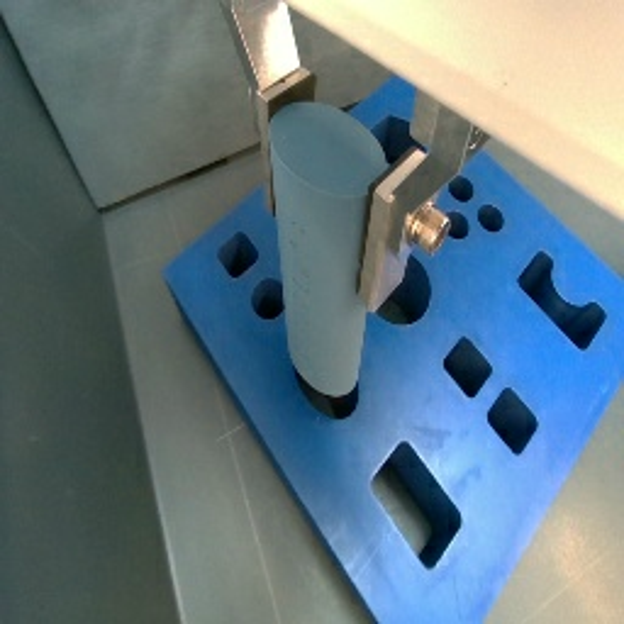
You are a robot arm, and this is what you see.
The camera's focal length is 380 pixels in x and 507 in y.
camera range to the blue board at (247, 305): 0.239 m
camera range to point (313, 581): 0.229 m
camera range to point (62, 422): 0.197 m
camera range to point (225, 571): 0.230 m
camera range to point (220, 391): 0.271 m
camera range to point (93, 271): 0.279 m
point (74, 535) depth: 0.179 m
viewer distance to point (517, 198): 0.274 m
